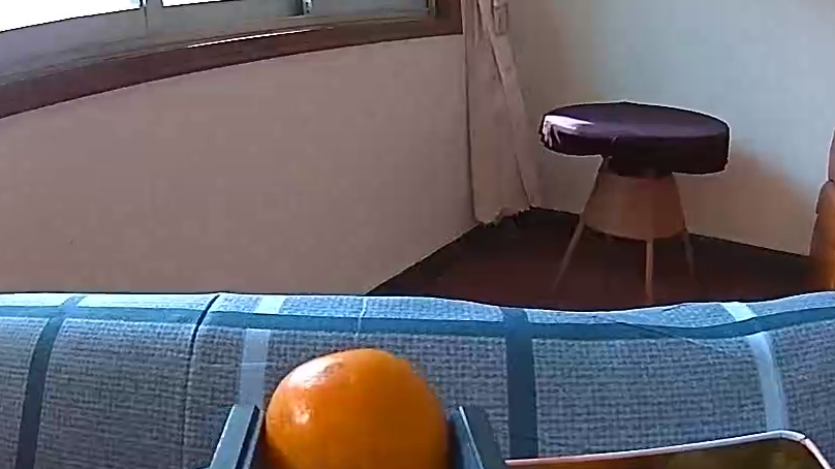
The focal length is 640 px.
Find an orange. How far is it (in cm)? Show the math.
Position in the image: (353, 427)
Edges: (272, 468), (447, 442)
Size in pixels = √((447 − 272)² + (468 − 442)²) = 177 px
Real size ≈ 3.1 cm
Distance from the camera = focal length × real size / size in pixels = 640 × 3.1 / 177 = 11.2 cm
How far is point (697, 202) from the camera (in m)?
2.163
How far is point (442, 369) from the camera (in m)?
0.238
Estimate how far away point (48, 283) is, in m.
1.141
